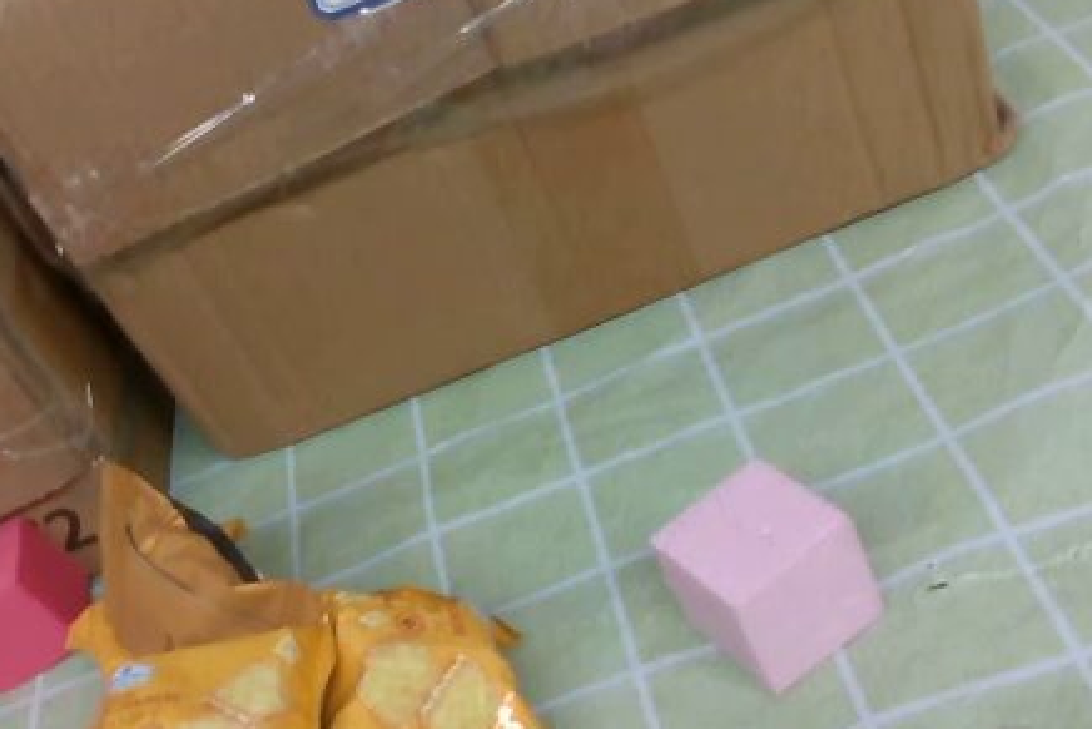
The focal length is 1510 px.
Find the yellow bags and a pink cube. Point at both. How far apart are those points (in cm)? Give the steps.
Yellow bags: pixel (314, 722), depth ≈ 36.6 cm
Pink cube: pixel (767, 567), depth ≈ 36.5 cm
Difference in the image plane ≈ 11.5 cm
Depth difference = 36.6 - 36.5 = 0.1 cm
Straight-line distance = √(difference in the image plane² + depth difference²) = √(11.5² + 0.1²) = 11.5 cm
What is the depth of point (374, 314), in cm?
50.8
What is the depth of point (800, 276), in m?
0.496
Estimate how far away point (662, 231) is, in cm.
49.7
